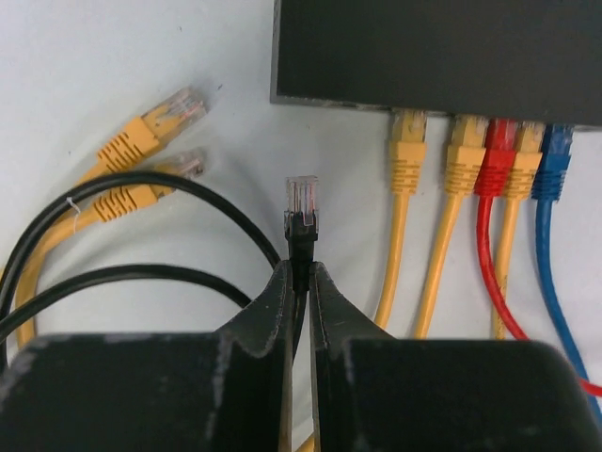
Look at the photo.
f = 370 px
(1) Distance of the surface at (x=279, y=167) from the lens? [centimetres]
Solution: 15.9 cm.
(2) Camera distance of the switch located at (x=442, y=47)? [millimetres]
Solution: 138 mm.
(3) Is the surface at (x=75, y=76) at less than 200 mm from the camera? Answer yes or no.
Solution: Yes.
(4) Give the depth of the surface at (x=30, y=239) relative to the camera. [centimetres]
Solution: 13.3 cm.
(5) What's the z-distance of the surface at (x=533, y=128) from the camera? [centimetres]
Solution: 15.9 cm.
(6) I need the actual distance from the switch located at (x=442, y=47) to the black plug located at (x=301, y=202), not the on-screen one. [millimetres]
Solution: 80 mm.
